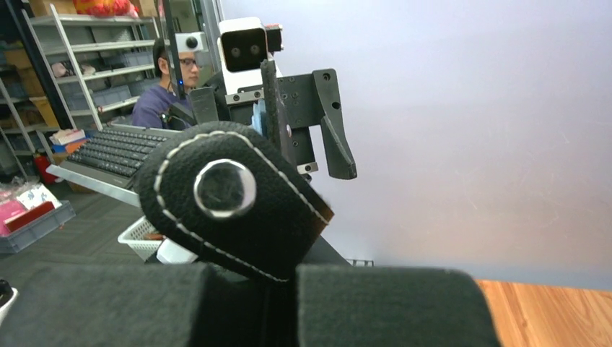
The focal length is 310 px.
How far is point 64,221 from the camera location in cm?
306.8

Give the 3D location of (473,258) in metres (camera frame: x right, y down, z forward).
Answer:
(0.396, 0.201, 0.716)

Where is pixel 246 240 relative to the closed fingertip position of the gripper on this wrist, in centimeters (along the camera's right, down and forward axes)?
(-0.4, -0.8, -9.5)

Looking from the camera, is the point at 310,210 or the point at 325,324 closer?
the point at 325,324

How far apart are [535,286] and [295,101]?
705 mm

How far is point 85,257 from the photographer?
243.8 centimetres

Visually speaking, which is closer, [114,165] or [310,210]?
[310,210]

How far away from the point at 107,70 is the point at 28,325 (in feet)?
15.496

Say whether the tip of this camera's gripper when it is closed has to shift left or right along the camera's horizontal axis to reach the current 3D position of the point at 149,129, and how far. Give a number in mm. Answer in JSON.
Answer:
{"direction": "left", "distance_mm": 345}

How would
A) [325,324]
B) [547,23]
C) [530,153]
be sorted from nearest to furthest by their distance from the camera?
1. [325,324]
2. [547,23]
3. [530,153]

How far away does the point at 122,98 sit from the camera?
407.3 cm

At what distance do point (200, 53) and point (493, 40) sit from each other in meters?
0.565

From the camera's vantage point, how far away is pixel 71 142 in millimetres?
3719

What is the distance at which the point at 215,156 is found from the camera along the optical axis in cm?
5.1

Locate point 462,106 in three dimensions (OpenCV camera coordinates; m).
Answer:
(0.308, -0.125, 0.596)

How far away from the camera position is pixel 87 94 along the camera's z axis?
11.872ft

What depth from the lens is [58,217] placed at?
301.3 cm

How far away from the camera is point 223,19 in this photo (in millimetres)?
647

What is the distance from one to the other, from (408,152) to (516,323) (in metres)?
0.387

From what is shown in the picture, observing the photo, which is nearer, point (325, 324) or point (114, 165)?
point (325, 324)

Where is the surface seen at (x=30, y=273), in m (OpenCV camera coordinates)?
(-2.067, 0.772, 2.333)

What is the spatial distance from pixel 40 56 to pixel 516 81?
456.3cm

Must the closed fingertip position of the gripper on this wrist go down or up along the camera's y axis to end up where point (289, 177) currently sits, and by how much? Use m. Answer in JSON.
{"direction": "up", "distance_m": 0.018}

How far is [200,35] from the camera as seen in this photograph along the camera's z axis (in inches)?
25.32

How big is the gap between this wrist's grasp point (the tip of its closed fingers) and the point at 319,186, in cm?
60.5

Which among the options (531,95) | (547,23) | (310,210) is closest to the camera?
(310,210)

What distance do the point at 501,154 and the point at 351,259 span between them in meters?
0.426
